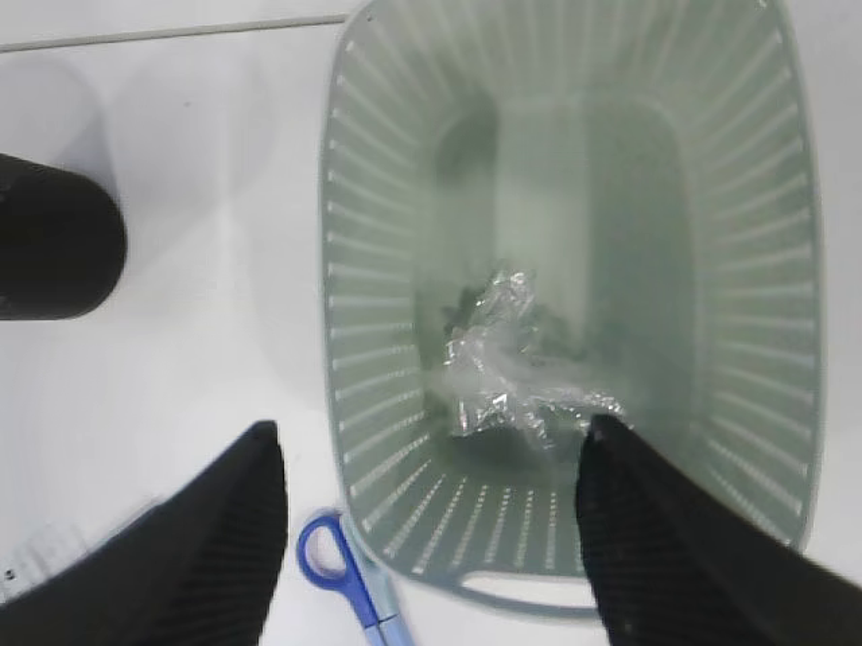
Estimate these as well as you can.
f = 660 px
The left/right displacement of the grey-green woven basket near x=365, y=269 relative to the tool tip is 22 millimeters to the left.
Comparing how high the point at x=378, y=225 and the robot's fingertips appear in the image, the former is higher.
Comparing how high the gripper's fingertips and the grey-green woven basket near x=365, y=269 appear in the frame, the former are lower.
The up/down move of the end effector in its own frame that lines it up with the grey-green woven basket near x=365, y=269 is 26 millimeters down.
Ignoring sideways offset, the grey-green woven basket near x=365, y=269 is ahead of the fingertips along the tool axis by 148 millimeters.
